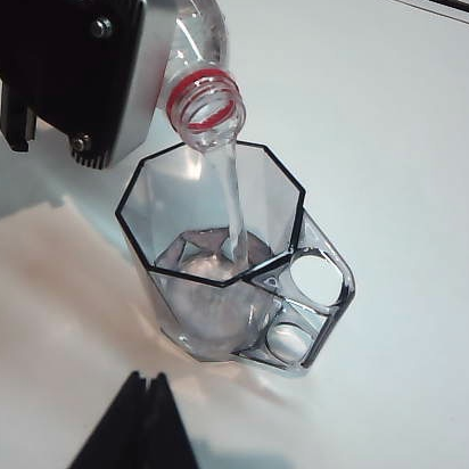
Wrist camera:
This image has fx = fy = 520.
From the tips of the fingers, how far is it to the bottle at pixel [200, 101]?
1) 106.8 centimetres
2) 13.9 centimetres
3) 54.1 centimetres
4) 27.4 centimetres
2
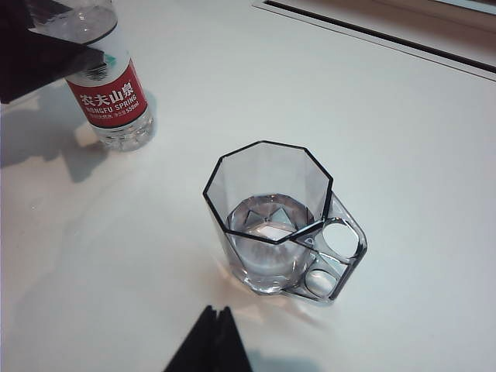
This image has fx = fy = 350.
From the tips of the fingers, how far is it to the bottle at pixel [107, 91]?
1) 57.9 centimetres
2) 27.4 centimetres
2
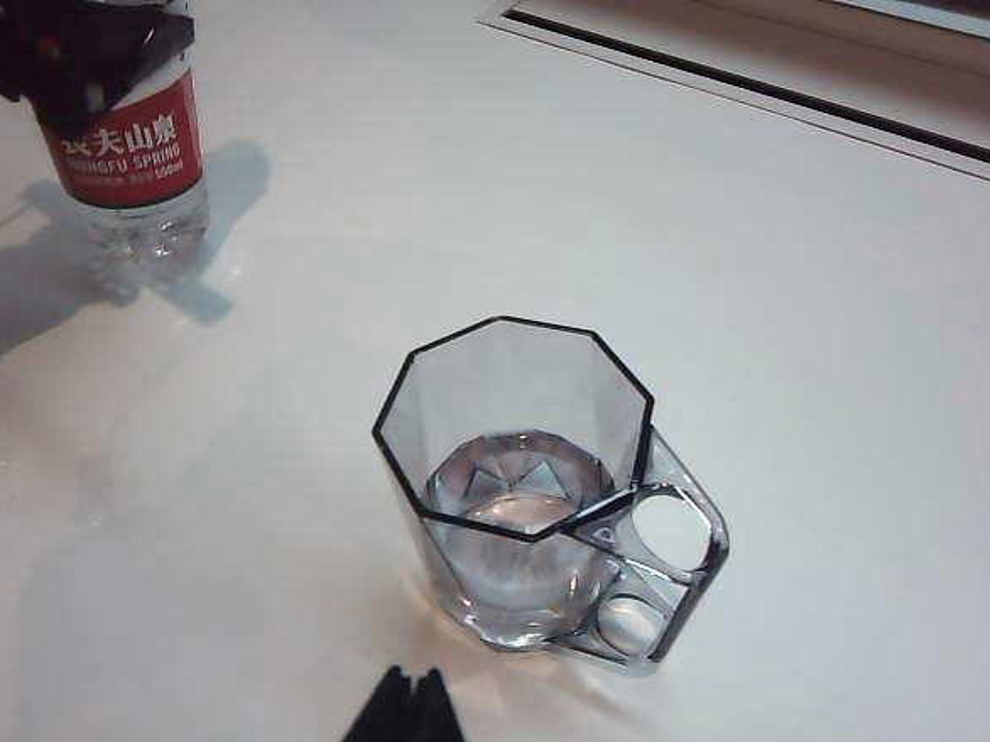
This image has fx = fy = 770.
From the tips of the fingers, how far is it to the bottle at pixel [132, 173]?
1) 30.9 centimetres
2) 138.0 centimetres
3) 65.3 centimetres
1
